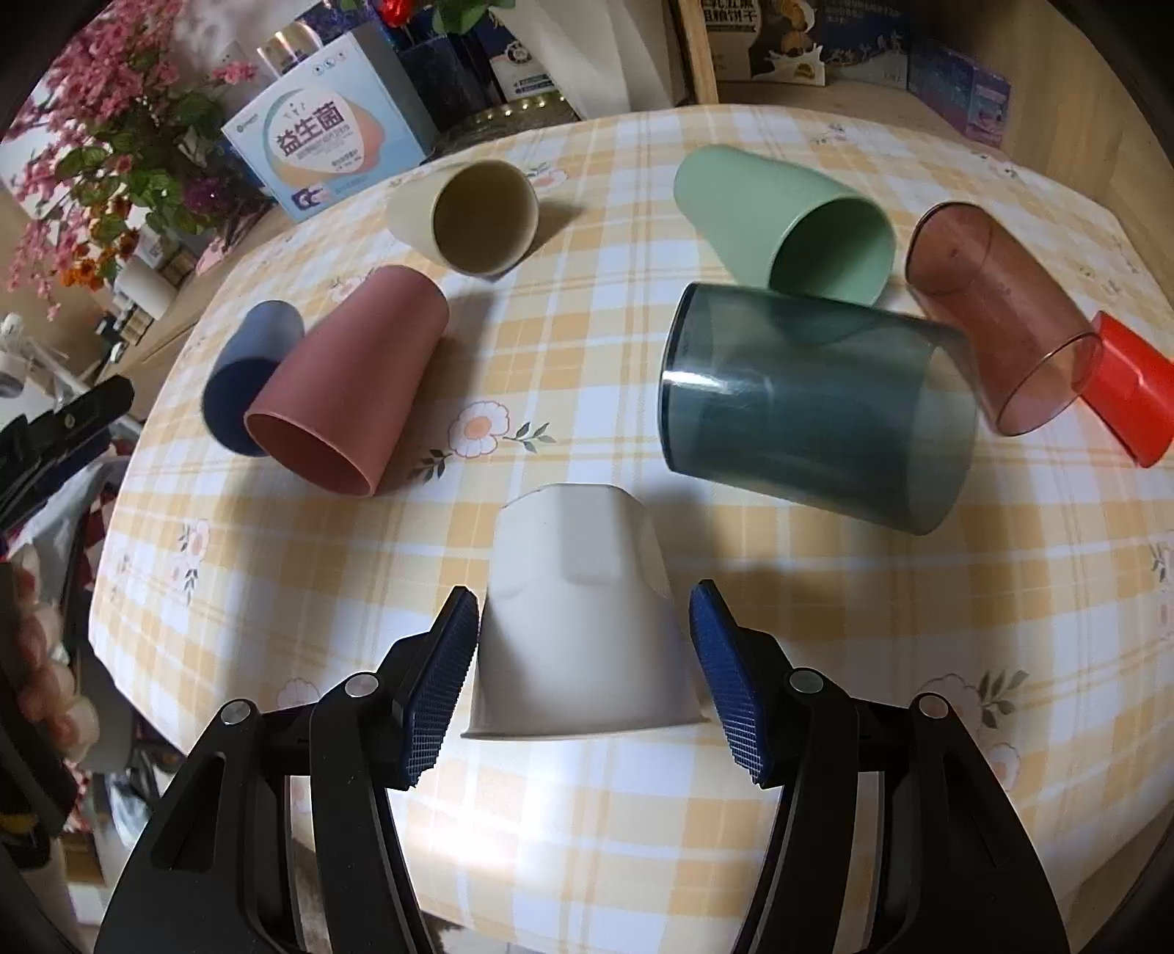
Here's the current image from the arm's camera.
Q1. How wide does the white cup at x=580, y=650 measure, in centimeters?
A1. 4.5 cm.

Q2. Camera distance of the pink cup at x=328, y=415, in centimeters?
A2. 15.3 cm.

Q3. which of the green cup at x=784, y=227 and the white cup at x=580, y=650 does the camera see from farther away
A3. The green cup.

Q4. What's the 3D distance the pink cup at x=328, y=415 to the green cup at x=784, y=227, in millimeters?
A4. 180 mm.

